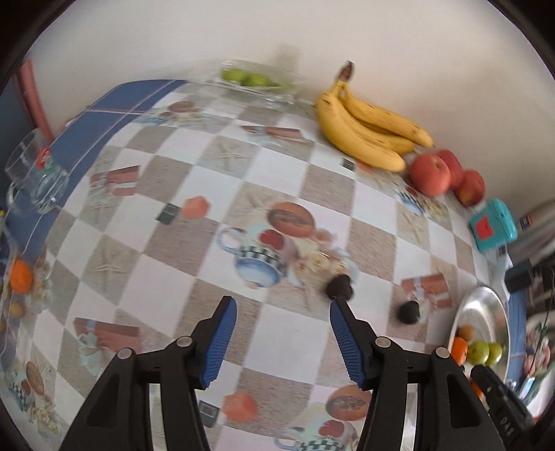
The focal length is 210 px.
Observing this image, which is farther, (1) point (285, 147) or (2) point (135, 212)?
(1) point (285, 147)

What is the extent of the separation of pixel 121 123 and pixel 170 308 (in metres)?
0.353

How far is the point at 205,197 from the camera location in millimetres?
221

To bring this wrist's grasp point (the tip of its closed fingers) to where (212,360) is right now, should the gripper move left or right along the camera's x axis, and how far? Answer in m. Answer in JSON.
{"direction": "left", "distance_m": 0.027}

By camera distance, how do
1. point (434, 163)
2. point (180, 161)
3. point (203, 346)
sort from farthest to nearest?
point (434, 163) → point (180, 161) → point (203, 346)

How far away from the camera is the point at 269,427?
137 millimetres

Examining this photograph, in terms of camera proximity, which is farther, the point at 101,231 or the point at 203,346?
the point at 101,231

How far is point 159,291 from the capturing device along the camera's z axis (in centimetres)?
17.3

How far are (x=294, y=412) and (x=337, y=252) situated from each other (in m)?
0.166

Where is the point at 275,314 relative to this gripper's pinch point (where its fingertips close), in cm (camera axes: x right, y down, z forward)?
(-0.5, 2.8, 5.4)

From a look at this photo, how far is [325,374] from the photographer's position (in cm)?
16.8

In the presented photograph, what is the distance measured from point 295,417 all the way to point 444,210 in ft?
1.246

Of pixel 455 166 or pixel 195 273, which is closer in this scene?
pixel 195 273

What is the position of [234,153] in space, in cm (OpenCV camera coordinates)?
(-6.0, -11.7, 25.2)

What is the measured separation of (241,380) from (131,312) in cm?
12.0

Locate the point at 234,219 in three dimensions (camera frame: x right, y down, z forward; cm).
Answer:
(-4.9, -2.6, 21.7)

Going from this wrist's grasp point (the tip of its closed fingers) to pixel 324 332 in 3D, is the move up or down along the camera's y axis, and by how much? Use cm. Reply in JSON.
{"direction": "down", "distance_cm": 4.8}

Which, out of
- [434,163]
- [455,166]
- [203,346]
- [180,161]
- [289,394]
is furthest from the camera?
[455,166]

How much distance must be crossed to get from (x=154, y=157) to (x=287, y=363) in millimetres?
289

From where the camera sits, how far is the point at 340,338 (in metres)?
0.093

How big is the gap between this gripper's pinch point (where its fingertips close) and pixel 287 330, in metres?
0.066

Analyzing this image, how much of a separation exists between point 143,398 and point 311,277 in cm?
17.6

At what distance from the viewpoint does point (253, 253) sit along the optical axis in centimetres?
20.5

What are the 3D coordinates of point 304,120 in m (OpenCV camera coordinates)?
(0.040, -0.211, 0.318)

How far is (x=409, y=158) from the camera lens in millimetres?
331

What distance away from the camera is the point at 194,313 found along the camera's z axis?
0.172 m

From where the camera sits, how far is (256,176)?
24.2cm
